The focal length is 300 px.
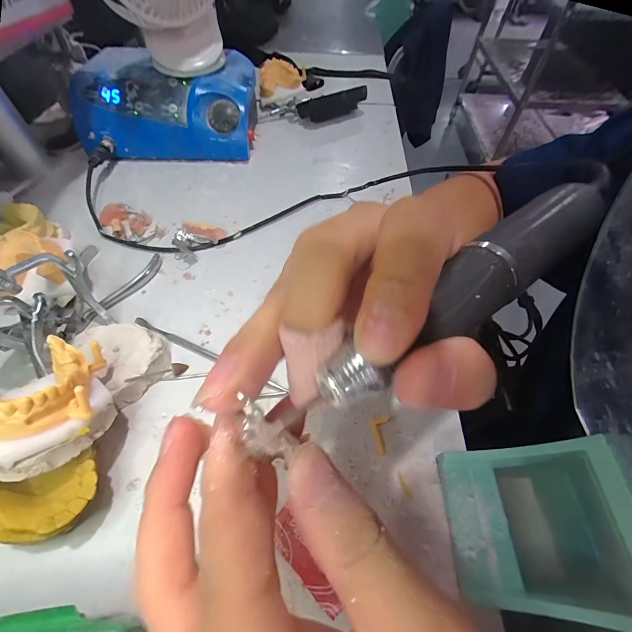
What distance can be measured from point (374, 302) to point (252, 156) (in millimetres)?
438

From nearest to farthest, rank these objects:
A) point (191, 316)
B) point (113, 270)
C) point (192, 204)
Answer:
point (191, 316), point (113, 270), point (192, 204)

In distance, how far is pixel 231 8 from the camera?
89.2cm

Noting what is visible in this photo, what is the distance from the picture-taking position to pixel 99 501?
199 mm

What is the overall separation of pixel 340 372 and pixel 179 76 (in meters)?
0.503

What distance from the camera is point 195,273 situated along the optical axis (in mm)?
314

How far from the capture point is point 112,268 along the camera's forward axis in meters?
0.318

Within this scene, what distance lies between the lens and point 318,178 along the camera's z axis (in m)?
0.417

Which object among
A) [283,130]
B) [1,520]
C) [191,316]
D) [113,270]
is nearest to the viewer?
[1,520]

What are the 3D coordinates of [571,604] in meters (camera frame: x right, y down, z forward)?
(0.122, 0.138, 0.145)

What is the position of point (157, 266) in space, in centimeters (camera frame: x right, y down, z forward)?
(-16.5, -5.2, 31.7)

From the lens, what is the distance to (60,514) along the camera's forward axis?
166 millimetres

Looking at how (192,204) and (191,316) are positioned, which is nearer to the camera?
(191,316)

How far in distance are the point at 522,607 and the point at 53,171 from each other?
2.090ft

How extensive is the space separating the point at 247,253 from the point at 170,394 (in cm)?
16.3

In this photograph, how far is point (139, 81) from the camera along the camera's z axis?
0.401 meters

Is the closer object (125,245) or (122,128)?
(125,245)

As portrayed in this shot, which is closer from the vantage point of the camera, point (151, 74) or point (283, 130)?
point (151, 74)

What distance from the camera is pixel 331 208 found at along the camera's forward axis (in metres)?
0.372

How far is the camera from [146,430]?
0.224 metres

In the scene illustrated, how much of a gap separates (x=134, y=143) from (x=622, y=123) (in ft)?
1.720

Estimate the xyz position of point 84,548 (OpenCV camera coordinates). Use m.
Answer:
(-0.140, 0.140, 0.184)

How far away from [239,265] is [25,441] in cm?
21.0
